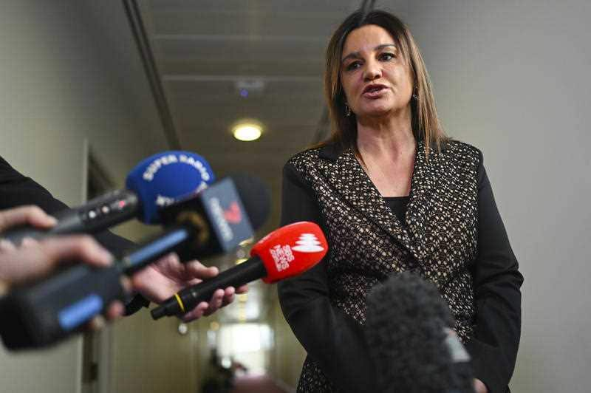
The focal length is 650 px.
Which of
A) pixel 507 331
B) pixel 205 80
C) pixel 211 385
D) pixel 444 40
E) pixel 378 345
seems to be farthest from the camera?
pixel 211 385

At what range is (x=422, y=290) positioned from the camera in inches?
26.8

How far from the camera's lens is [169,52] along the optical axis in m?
4.07

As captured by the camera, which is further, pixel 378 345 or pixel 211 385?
pixel 211 385

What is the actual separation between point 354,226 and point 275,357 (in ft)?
57.1

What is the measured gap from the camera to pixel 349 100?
1711 millimetres

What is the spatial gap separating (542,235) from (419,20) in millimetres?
1684

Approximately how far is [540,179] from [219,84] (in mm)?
2854

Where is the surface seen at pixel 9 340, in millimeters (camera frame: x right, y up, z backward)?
(-225, -113, -509)

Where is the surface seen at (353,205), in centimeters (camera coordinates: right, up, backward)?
(13, -2, -147)

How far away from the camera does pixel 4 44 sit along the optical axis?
2.43m

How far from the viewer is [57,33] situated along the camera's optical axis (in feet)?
10.3

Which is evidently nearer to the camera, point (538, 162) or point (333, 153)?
point (333, 153)

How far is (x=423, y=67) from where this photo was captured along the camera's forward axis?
5.85ft

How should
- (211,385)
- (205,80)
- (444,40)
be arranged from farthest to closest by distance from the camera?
1. (211,385)
2. (205,80)
3. (444,40)

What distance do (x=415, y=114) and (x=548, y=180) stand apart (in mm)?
585

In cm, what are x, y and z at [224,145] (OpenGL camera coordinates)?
(-63, 46, -579)

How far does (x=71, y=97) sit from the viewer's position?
3342mm

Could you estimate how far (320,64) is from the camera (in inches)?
171

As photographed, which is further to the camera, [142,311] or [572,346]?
[142,311]

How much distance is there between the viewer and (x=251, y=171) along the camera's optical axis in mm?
6691

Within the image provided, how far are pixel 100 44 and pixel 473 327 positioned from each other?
10.3ft

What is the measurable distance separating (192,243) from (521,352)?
1.88 meters
